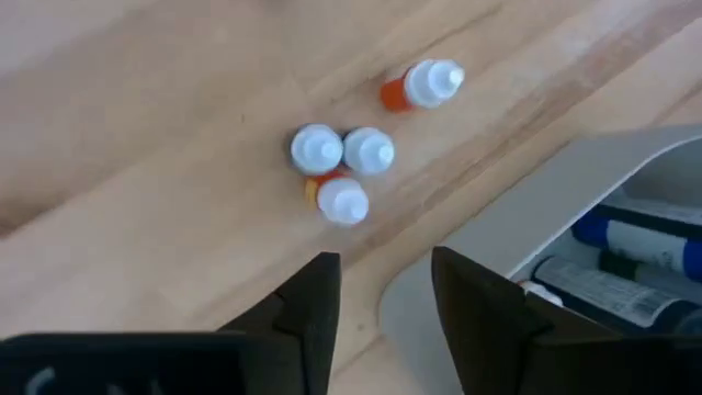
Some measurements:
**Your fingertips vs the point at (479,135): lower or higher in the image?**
lower

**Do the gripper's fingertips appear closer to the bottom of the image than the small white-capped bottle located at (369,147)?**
yes

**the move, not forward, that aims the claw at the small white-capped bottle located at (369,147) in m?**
0.005 left, then 0.028 up

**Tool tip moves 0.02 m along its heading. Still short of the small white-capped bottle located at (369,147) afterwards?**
yes

